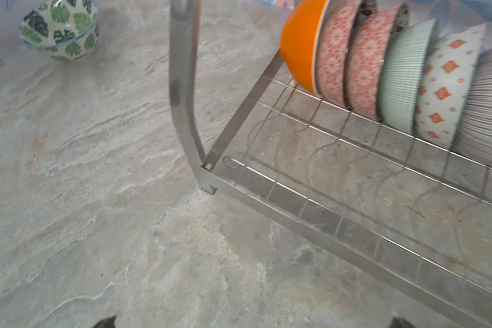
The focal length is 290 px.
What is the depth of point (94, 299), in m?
0.30
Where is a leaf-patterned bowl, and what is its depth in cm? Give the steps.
Pixel: (58, 28)
Endpoints: (19, 28), (98, 28)
Apparent span = 98 - 19 = 79 px
Physical span ≈ 12.6 cm
Depth = focal length * physical span / apparent span = 290 * 12.6 / 79 = 46.3 cm
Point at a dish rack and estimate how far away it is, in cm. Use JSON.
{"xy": [430, 218], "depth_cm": 32.4}
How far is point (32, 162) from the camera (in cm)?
39.1
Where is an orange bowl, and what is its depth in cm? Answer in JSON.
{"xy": [305, 21], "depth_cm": 30.8}
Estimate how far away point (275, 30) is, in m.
0.49
